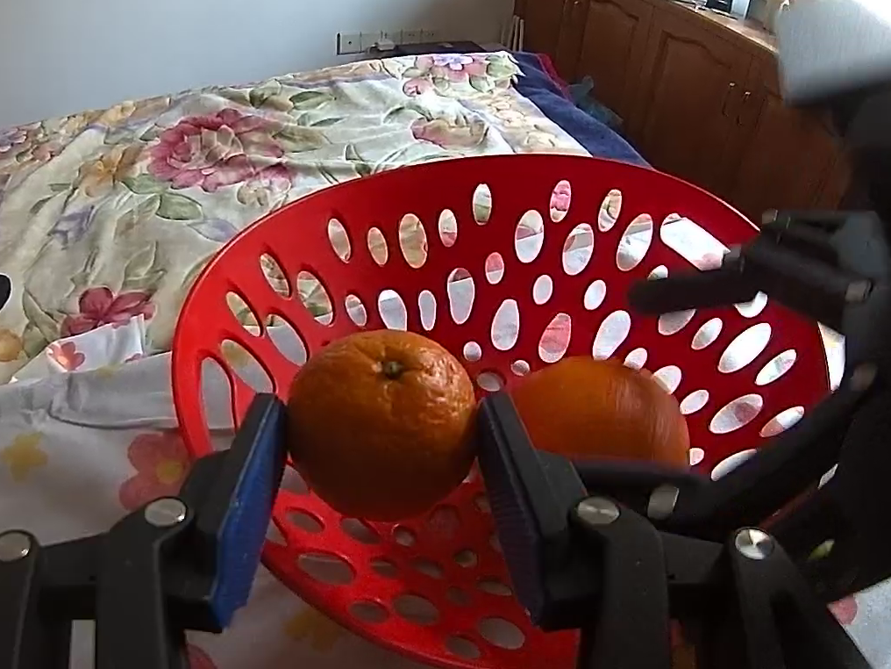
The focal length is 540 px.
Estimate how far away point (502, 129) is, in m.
1.07
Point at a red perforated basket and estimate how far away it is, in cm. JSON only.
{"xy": [514, 260], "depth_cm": 27.7}
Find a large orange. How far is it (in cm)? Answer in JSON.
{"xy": [378, 406], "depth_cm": 10.6}
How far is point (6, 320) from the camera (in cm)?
61.3
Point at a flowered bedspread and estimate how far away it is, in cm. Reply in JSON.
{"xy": [100, 212], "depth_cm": 81.7}
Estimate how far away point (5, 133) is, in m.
0.98
